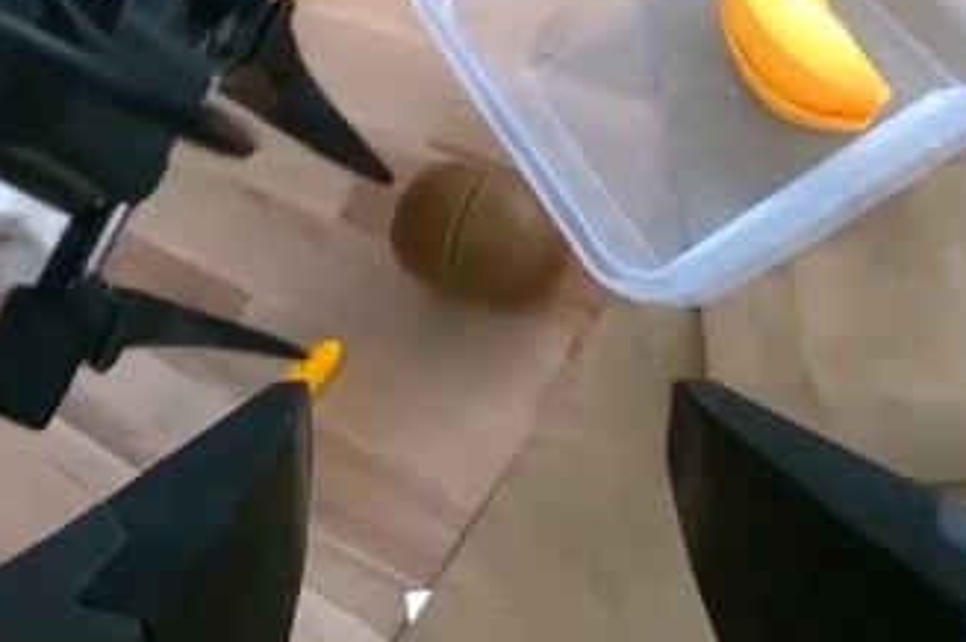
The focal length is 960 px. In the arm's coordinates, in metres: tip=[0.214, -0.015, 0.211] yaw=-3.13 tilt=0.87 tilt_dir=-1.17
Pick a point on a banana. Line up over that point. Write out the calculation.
Banana: at (799, 16)
Spot straight below the gripper: (744, 588)
Offset right in the picture: about 0.047 m
Offset up in the picture: about 0.181 m
Picture right, in the arm's axes = (cos(yaw), sin(yaw)) = (cos(-3.13), sin(-3.13)) = (-1.000, -0.012)
Picture up, in the arm's axes = (-sin(yaw), cos(yaw)) = (0.012, -1.000)
Move = offset right * picture right + offset up * picture up = 0.047 * (-1.000, -0.012) + 0.181 * (0.012, -1.000) = (-0.045, -0.182) m
Target = tip + move = (0.214, -0.015) + (-0.045, -0.182) = (0.169, -0.197) m
Length of the move = sqrt((-0.045)^2 + (-0.182)^2) = 0.187 m
Lined up to begin with (within 0.02 m)? 0.187 >= 0.02, so no
